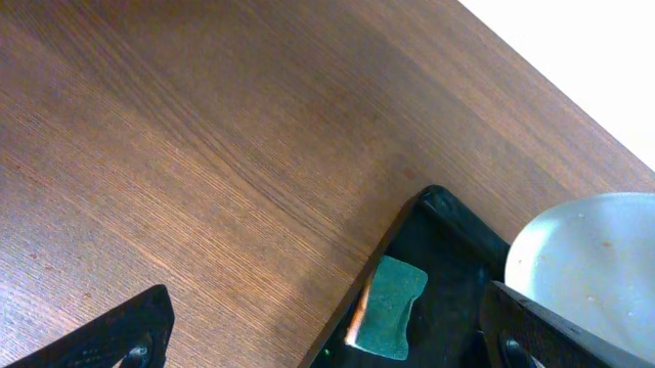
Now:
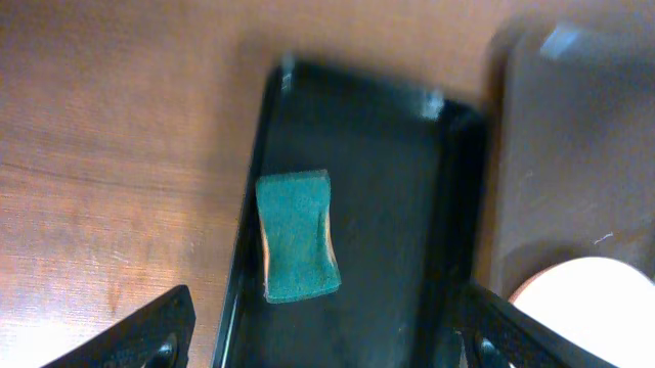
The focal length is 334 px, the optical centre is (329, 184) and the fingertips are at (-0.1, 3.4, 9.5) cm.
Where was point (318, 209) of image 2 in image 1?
[411, 295]
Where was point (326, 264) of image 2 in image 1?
[403, 339]
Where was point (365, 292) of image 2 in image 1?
out of view
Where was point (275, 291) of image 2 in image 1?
[361, 342]
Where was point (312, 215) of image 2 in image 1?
[406, 298]
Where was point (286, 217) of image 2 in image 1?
[389, 290]
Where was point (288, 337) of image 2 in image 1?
out of view
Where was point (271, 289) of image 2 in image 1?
[358, 338]
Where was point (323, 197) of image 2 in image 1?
[418, 290]
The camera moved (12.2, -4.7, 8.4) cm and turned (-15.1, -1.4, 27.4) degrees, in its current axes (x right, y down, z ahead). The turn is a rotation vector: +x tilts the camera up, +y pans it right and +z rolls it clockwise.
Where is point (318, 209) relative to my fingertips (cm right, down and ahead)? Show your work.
Same point in image 1: (411, 295)
Lens distortion: small
Corrected for the turn = (411, 295) rotated by (15.1, 1.4, -27.4) degrees = (437, 157)
Disparity in x = 437 - 318 = 119 px
Pixels from centre = 437 - 329 = 108 px
Depth = (focal length * move right - pixels from centre * move ahead) / disparity = (334 * 12.2 - 108 * 8.4) / 119 = (4074.8 - 907.2) / 119 = 3167.6 / 119 = 26.6 cm
Right of the camera = (x - centre x) * depth / focal length = (318 - 329) * 26.6 / 334 = -0.9 cm
Down from the camera = (y - centre y) * depth / focal length = (209 - 184) * 26.6 / 334 = 2.0 cm
From the fingertips = (right, down, depth) - fingertips = (-0.9, 2.0, 26.6) - (-0.1, 3.4, 9.5) = (-0.8, -1.4, 17.1) cm
If I closed now, would that point be between the fingertips? no
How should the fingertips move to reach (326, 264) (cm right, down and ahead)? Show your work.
Same point in image 1: (403, 339)
Lens distortion: small
Corrected for the turn = (403, 339) rotated by (15.1, 1.4, -27.4) degrees = (446, 197)
Disparity in x = 446 - 326 = 120 px
Pixels from centre = 446 - 329 = 117 px
Depth = (focal length * move right - pixels from centre * move ahead) / disparity = (334 * 12.2 - 117 * 8.4) / 120 = (4074.8 - 982.8) / 120 = 3092 / 120 = 25.8 cm
Right of the camera = (x - centre x) * depth / focal length = (326 - 329) * 25.8 / 334 = -0.2 cm
Down from the camera = (y - centre y) * depth / focal length = (264 - 184) * 25.8 / 334 = 6.2 cm
From the fingertips = (right, down, depth) - fingertips = (-0.2, 6.2, 25.8) - (-0.1, 3.4, 9.5) = (-0.1, 2.8, 16.3) cm
If I closed now, would that point be between the fingertips? no
